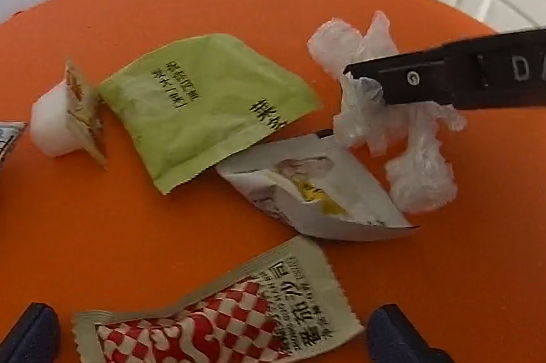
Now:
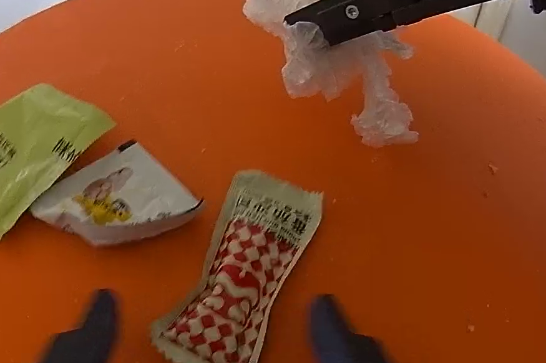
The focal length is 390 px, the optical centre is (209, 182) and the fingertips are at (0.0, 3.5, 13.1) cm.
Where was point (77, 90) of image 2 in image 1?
[270, 54]
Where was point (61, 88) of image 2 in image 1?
[252, 46]
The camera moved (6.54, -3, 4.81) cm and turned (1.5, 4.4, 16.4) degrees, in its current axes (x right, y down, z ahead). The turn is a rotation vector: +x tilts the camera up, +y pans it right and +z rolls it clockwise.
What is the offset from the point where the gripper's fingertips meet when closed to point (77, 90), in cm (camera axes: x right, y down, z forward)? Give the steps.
Match in image 1: (270, 54)
Lens distortion: too large to triangulate
Estimated depth ≈ 16.4 cm
Right of the camera ≈ -5.9 cm
Down from the camera ≈ -4.1 cm
Offset = (right, down, depth) - fingertips = (-5.9, -4.1, 16.4) - (0.0, 3.5, 13.1) = (-5.9, -7.6, 3.3) cm
Would closing now pinch that exact spot? no
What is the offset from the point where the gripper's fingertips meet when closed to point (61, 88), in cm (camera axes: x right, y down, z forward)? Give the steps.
Match in image 1: (252, 46)
Lens distortion: too large to triangulate
Estimated depth ≈ 16.8 cm
Right of the camera ≈ -6.9 cm
Down from the camera ≈ -4.3 cm
Offset = (right, down, depth) - fingertips = (-6.9, -4.3, 16.8) - (0.0, 3.5, 13.1) = (-6.9, -7.8, 3.7) cm
Would closing now pinch that exact spot? no
